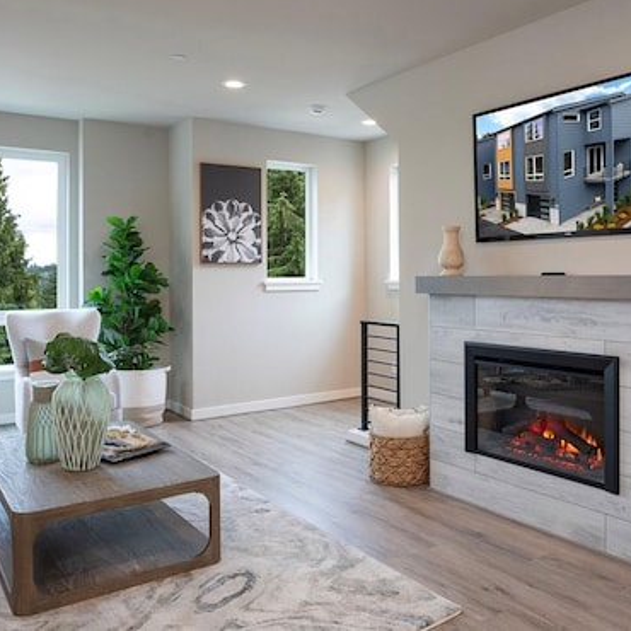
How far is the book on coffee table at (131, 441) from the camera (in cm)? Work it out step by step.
Edge pixels: (101, 459), (169, 444)
Physical size ≈ 31.7 cm
Size in the image = √((169 - 101)² + (459 - 444)²) = 70 px
Focal length ≈ 680 px
Distance = focal length × physical size / size in the image = 680 × 31.7 / 70 = 307.9 cm
